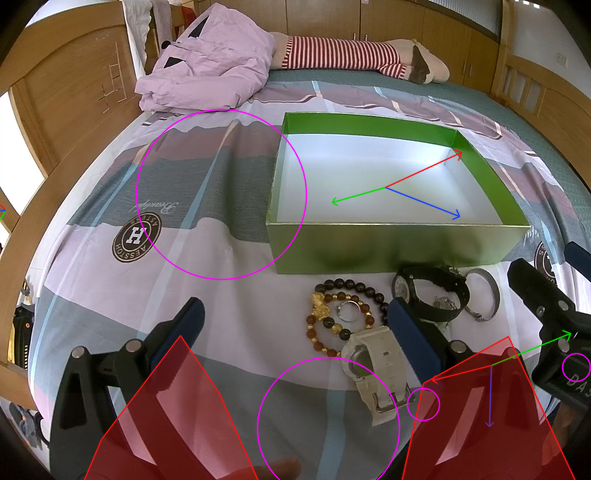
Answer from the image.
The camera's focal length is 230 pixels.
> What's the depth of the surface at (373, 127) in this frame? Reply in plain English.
I'd say 0.283 meters.
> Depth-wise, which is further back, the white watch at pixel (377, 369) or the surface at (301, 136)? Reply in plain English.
The surface at (301, 136), I'd say.
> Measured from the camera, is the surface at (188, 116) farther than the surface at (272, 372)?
Yes
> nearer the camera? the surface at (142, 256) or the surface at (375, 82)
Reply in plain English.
The closer one is the surface at (142, 256).
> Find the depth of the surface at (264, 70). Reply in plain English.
Close to 0.557 meters.
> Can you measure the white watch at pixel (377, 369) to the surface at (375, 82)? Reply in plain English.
approx 0.869 meters
